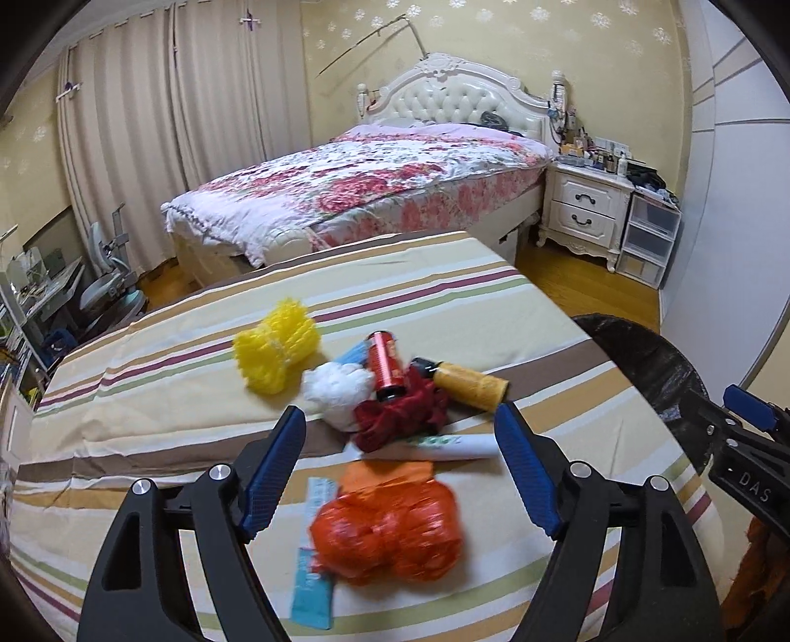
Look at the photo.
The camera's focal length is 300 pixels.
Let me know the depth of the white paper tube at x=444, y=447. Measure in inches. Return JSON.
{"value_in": 6.6}
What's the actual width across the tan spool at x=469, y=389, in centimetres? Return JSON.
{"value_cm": 2.3}
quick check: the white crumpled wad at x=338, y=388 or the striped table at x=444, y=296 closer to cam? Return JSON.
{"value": "white crumpled wad"}
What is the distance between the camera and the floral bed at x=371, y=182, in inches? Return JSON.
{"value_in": 27.8}
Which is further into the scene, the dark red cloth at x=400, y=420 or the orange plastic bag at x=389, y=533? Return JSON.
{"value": "dark red cloth"}
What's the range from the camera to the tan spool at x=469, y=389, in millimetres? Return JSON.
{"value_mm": 193}
